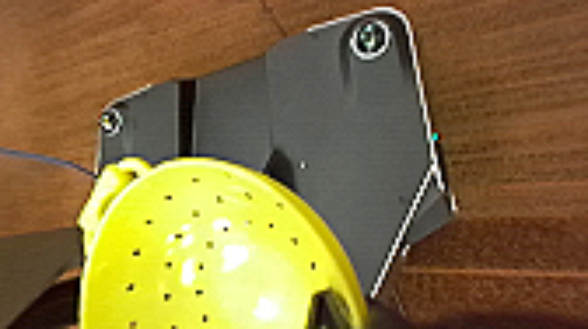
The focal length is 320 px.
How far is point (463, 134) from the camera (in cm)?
54.2
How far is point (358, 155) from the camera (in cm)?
43.6
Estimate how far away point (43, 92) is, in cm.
108.1
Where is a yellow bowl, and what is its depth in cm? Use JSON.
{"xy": [211, 257], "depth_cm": 15.6}
